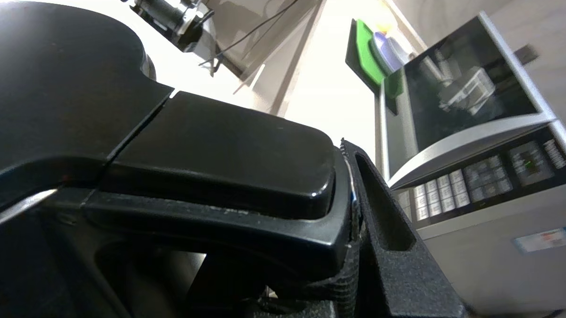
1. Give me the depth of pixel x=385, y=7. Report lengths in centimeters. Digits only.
130
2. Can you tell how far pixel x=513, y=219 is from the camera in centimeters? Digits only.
39
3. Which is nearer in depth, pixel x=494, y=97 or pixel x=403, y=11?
pixel x=494, y=97
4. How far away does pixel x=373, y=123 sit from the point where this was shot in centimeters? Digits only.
72
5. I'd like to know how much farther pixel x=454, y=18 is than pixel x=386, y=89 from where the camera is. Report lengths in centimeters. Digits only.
51
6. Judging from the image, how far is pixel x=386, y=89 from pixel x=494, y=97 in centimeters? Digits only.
31
